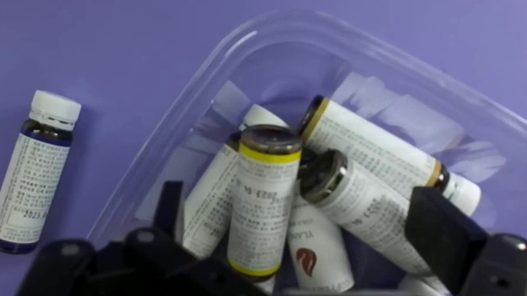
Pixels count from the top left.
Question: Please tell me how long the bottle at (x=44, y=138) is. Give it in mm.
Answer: 78 mm

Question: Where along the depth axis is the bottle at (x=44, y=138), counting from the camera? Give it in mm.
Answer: 200 mm

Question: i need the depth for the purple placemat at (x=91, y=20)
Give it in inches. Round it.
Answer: 9 in

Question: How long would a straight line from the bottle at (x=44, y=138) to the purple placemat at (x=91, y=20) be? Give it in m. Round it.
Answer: 0.07 m

